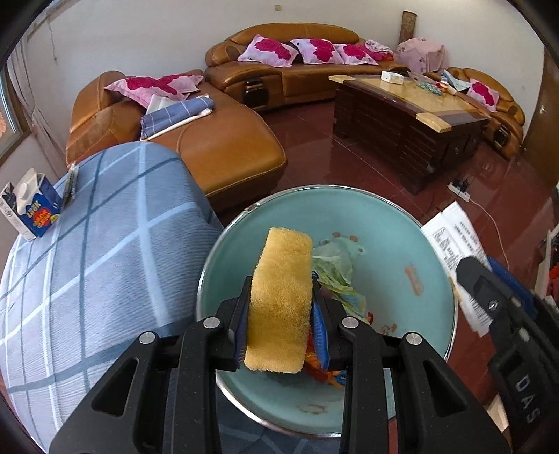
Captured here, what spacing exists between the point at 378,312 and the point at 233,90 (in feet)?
5.498

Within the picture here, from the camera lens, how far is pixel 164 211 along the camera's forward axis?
18.8 centimetres

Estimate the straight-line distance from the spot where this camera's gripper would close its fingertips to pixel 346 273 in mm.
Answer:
166

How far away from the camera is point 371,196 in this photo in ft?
0.654

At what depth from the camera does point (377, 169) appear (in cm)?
115.4

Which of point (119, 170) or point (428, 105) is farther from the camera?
point (428, 105)

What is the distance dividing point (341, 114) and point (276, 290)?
1.436m

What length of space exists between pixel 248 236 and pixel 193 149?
64.3 cm

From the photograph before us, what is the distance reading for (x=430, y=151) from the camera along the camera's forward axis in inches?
31.13

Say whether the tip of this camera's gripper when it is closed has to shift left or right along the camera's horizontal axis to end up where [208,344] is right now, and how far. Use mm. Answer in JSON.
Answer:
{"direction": "left", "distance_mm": 25}

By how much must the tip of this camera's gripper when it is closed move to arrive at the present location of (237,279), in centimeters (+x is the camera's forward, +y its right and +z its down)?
(7.5, -4.2, 1.4)

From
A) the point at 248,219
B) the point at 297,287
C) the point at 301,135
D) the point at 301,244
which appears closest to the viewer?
the point at 297,287

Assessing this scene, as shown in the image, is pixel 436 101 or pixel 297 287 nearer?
pixel 297 287

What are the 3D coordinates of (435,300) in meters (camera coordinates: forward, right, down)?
(0.152, 0.143, 0.065)

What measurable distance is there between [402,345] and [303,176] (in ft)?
3.768

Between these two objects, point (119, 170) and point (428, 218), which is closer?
point (119, 170)

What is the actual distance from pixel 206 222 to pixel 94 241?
0.153 metres

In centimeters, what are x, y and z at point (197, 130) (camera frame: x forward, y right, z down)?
(77.5, -33.8, -40.9)

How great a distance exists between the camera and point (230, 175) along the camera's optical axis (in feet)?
2.286

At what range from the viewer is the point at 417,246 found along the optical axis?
18.2 cm

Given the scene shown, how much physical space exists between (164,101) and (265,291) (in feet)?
4.348

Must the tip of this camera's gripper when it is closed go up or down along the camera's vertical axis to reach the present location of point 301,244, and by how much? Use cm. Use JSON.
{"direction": "up", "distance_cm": 2.6}

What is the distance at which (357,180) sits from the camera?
3.638 ft

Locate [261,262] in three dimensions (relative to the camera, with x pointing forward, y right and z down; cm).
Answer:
(11.1, -1.0, 1.7)

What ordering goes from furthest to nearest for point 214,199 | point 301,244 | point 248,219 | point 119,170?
1. point 214,199
2. point 119,170
3. point 248,219
4. point 301,244

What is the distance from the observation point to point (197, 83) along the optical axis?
1413 mm

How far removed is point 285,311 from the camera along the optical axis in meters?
0.092
